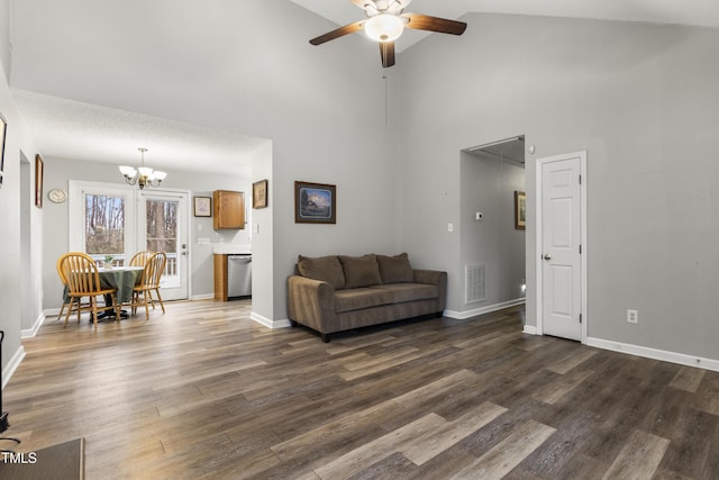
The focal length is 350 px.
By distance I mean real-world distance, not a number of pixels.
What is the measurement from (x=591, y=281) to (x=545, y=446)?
2.34 metres

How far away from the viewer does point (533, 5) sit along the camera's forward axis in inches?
150

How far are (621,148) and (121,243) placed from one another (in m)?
7.02

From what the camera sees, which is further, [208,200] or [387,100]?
[208,200]

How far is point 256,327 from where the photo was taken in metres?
4.45

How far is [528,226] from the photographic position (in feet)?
13.6

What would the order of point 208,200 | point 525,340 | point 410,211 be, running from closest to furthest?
point 525,340
point 410,211
point 208,200

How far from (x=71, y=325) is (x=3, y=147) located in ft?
9.31

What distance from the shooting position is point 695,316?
3.02 meters

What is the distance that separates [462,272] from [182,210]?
502 cm

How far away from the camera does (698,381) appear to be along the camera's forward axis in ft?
8.81

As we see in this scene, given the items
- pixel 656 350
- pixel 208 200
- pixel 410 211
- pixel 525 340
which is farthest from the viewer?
pixel 208 200

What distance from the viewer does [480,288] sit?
16.7ft

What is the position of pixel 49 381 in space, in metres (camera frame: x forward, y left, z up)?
(2.74, 2.39, -1.09)

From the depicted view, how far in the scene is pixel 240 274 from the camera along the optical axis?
21.5ft

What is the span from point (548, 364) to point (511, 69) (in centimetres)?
338

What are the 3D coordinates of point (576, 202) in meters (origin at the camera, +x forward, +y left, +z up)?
(3.72, -2.28, 0.39)

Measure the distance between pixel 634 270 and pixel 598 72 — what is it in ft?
6.51

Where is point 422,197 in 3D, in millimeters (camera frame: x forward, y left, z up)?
(5340, -956, 643)

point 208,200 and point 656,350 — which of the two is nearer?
point 656,350

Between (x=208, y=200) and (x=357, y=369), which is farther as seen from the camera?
(x=208, y=200)

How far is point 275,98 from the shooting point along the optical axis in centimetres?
445

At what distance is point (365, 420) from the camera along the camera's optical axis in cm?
214
